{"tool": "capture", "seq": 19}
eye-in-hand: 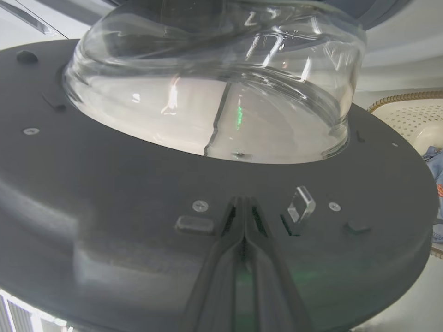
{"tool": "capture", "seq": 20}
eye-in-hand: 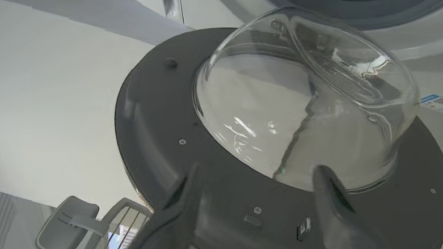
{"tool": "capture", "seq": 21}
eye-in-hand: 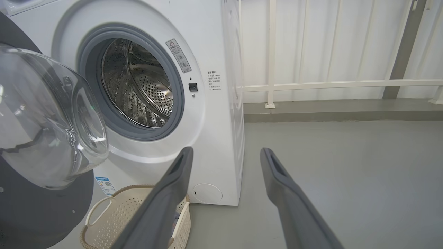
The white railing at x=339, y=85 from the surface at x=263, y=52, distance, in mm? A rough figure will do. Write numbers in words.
five hundred five millimetres
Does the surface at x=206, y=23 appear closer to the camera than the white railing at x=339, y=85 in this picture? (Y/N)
Y
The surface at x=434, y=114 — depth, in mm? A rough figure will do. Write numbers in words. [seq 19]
three hundred eighty millimetres
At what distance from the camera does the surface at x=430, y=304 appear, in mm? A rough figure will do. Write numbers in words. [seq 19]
four hundred fourteen millimetres
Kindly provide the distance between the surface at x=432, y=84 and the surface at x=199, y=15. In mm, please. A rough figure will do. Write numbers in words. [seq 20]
four hundred fifty millimetres
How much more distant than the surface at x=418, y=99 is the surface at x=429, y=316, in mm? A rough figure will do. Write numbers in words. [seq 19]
fifty-five millimetres
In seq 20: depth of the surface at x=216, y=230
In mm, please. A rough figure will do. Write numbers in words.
two hundred thirty-four millimetres
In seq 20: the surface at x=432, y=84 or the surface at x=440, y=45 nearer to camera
the surface at x=440, y=45
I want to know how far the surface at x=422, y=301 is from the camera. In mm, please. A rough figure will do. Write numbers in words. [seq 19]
four hundred thirty-one millimetres
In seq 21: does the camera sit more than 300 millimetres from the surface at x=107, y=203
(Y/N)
Y
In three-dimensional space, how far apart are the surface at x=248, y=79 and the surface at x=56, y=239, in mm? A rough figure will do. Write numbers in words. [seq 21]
one thousand ninety-eight millimetres
